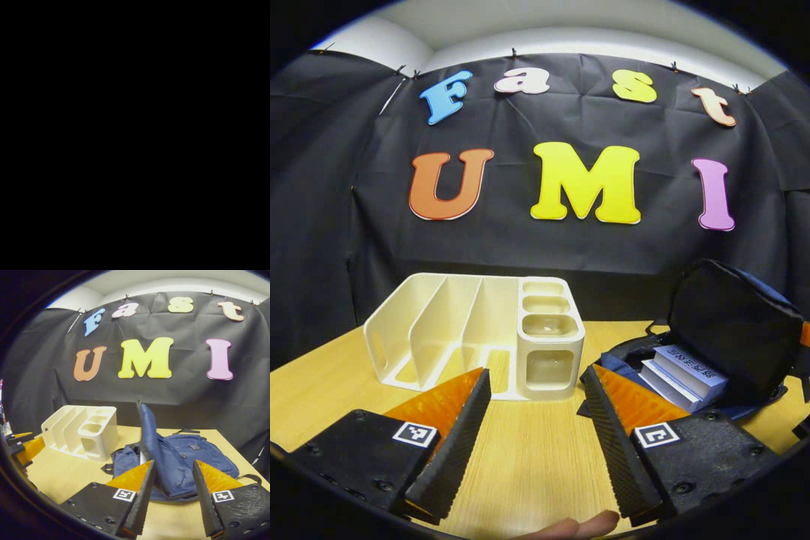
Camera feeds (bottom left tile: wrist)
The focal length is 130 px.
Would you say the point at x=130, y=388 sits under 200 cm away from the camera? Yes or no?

Yes.

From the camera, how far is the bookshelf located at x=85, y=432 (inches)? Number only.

18.1

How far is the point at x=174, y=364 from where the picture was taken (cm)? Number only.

71.1

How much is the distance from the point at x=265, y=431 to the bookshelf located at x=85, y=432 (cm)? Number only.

106.9

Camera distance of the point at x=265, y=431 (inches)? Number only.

18.7

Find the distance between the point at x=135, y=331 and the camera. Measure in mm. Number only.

785

